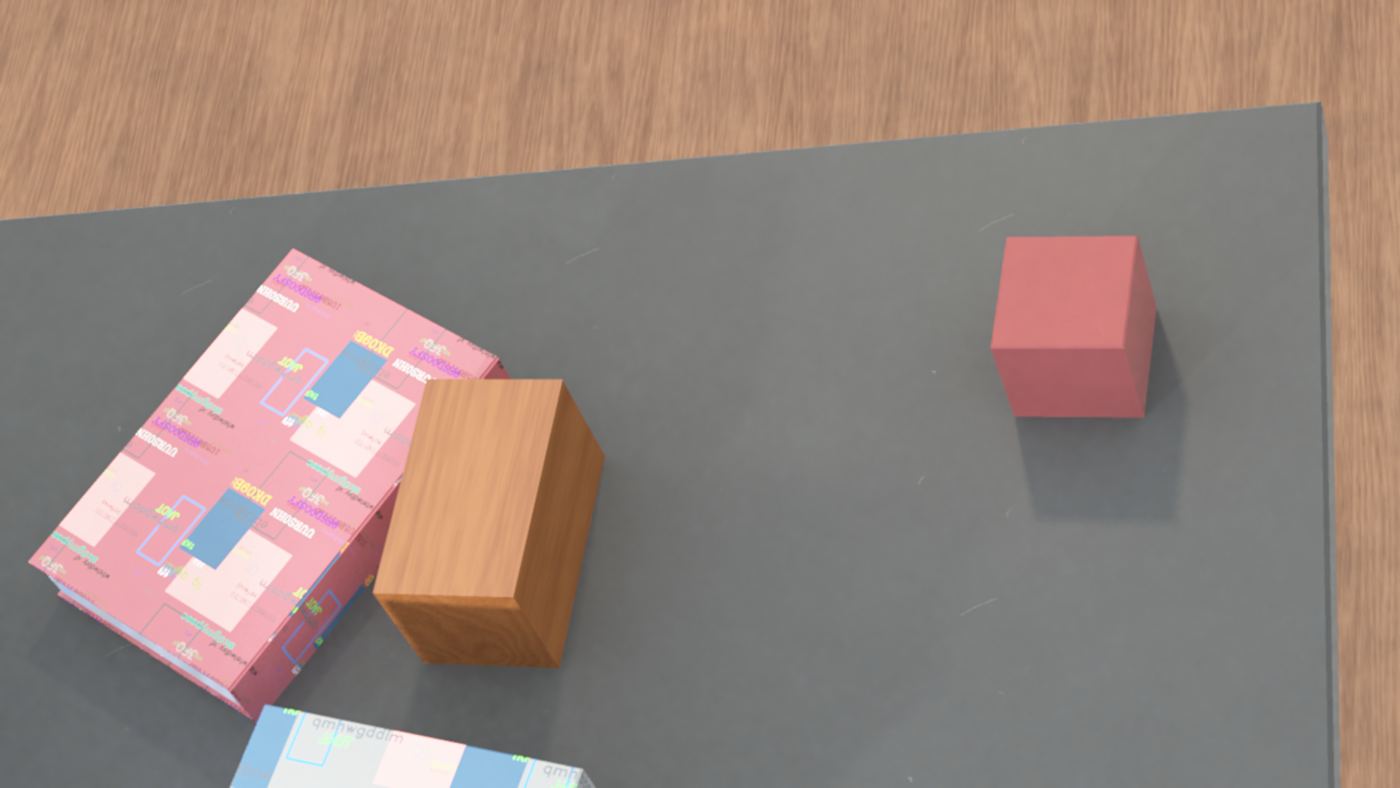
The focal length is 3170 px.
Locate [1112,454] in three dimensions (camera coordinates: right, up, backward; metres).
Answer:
(0.160, -0.023, -1.232)

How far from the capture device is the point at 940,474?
49.13 inches

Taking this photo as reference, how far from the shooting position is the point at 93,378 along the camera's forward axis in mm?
1389

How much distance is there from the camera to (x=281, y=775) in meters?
1.155

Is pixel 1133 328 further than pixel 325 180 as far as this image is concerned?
No

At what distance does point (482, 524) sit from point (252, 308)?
0.187 metres

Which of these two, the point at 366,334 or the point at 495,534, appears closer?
the point at 495,534

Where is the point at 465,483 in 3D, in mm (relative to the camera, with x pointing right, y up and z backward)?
(-91, -35, -1233)

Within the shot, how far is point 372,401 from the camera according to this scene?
51.36 inches

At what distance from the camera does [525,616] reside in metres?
1.212

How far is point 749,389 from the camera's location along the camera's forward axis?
4.245 ft

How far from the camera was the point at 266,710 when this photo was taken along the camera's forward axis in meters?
1.172

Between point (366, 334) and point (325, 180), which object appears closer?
point (366, 334)

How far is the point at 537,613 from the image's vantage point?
1.224 metres

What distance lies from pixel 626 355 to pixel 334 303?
0.416ft

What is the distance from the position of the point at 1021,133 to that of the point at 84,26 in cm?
144.4

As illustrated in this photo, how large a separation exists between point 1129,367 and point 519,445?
237 millimetres
